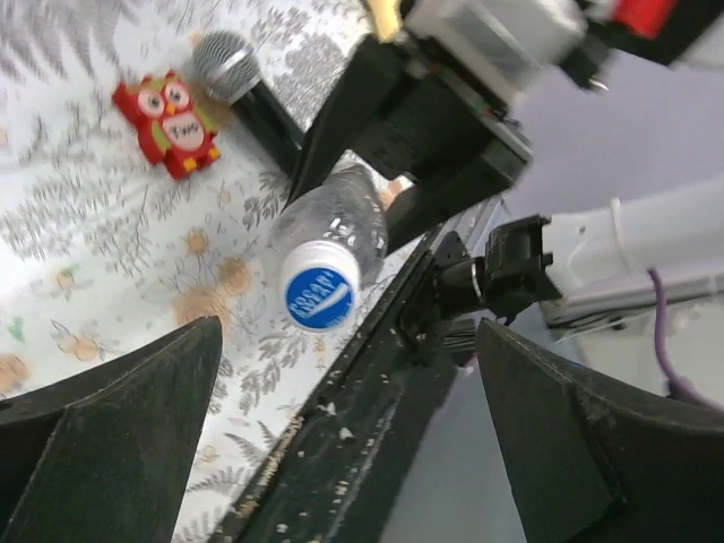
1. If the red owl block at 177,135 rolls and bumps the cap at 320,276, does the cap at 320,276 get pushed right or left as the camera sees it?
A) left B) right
B) right
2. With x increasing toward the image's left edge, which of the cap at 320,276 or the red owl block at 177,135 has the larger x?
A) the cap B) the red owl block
B) the red owl block
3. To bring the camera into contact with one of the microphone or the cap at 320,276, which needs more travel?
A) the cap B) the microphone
B) the microphone
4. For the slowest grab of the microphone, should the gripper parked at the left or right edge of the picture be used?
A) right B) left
A) right
